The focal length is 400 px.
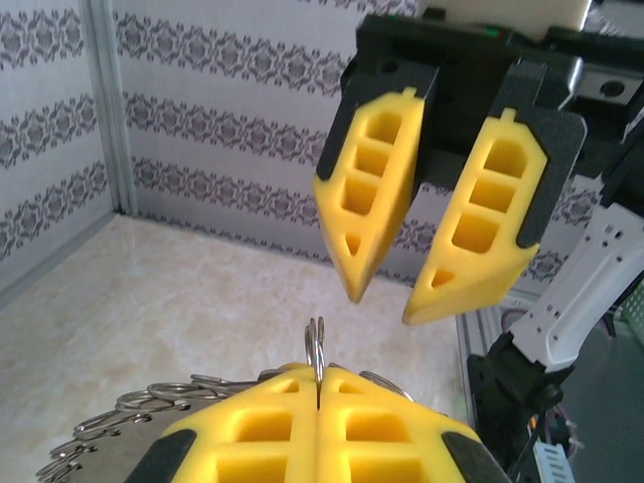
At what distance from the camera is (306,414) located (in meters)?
0.07

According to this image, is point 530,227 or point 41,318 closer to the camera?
point 530,227

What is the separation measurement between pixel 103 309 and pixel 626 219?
2.251 ft

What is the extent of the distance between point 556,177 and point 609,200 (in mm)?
351

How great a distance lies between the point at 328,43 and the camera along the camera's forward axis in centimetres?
63.3

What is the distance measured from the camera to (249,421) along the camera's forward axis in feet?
0.24

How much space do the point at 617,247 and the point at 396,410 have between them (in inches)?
16.33

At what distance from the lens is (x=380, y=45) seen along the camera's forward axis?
13.6cm

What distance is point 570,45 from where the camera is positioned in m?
0.12

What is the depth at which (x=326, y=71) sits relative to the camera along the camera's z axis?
65.7cm

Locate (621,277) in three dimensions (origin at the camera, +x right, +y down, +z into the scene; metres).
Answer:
(0.300, 0.032, 0.383)

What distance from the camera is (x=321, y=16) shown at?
2.013 ft

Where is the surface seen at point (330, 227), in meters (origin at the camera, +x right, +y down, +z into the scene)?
(0.005, -0.005, 0.124)

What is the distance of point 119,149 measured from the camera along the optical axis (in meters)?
0.81

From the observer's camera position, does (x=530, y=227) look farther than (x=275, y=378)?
Yes

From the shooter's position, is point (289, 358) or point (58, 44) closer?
point (289, 358)

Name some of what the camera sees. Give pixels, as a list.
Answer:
- thin metal ring (318,347)

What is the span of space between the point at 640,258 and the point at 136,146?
0.84 meters
